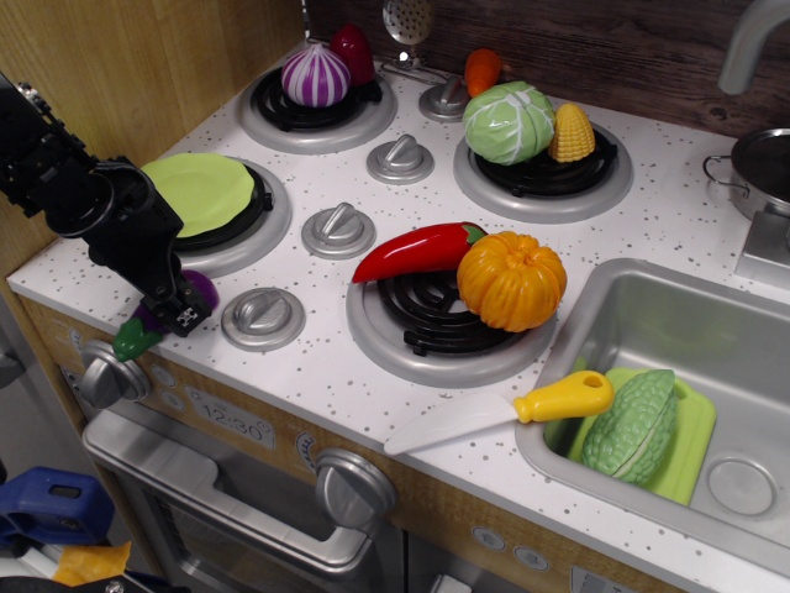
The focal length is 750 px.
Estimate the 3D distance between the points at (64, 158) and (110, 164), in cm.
4.3
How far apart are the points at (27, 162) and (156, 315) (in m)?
0.108
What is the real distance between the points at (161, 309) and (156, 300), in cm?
2.1
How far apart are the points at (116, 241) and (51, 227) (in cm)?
3.4
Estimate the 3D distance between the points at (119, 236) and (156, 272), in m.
0.028
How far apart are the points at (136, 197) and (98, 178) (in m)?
0.023
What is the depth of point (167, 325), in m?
0.447
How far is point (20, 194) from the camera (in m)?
0.382
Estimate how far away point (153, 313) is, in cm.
43.4
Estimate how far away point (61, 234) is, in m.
0.397
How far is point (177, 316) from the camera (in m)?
0.433
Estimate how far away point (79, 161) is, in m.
0.393
